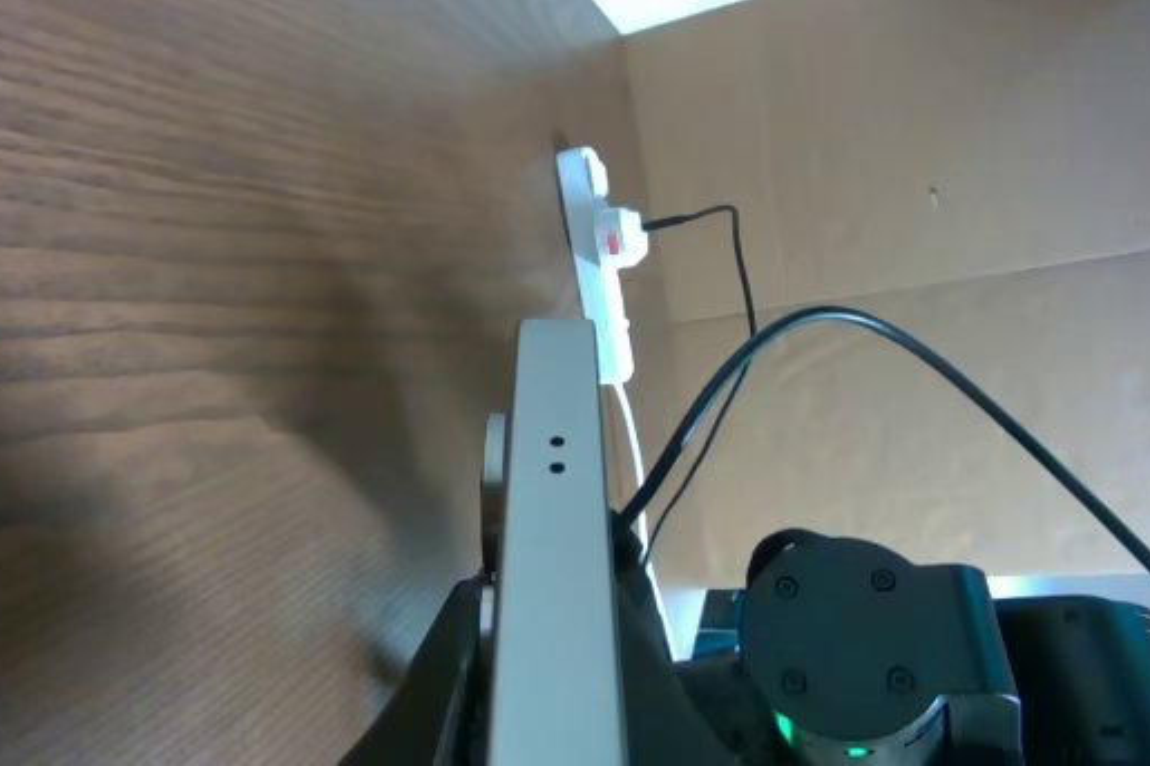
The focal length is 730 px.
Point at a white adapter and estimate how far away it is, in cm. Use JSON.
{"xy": [608, 237], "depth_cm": 61.3}
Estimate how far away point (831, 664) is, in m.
0.196
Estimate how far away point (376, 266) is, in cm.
33.3
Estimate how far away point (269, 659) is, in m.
0.238
